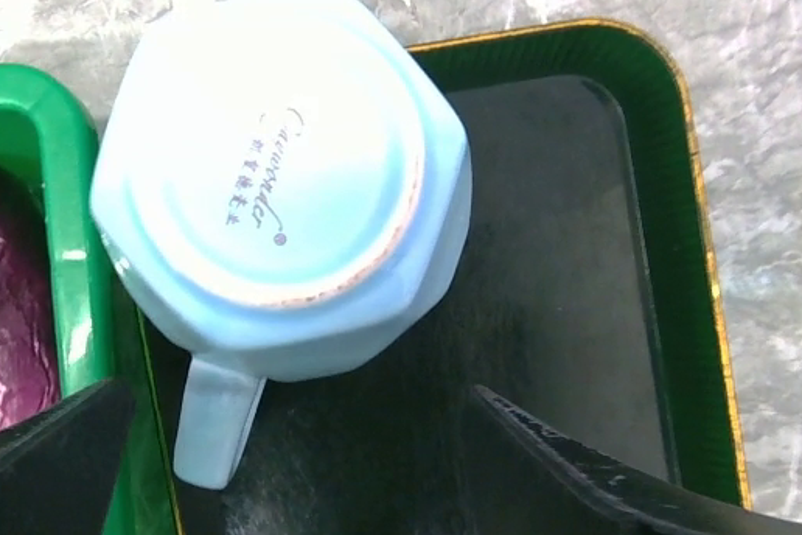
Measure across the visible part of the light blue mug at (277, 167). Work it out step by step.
True size ≈ 6.9 cm
Endpoints: (225, 5), (342, 371)
Size in pixels = √((342 − 225)² + (371 − 5)²) = 384 px
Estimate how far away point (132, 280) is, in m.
0.109
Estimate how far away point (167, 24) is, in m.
0.103
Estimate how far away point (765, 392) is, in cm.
21.7
